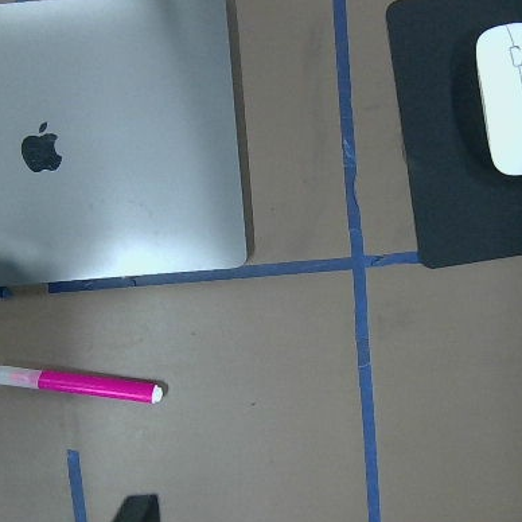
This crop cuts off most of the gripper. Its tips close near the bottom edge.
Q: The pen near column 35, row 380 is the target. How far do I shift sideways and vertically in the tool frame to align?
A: Move the gripper 22.8cm left and 5.5cm down.
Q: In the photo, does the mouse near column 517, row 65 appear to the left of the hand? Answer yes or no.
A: no
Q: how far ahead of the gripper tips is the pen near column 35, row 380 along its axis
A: Estimated 34.3cm.
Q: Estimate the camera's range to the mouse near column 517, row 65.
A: 46.2cm or so.
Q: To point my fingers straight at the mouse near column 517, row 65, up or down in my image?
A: Looks like up.
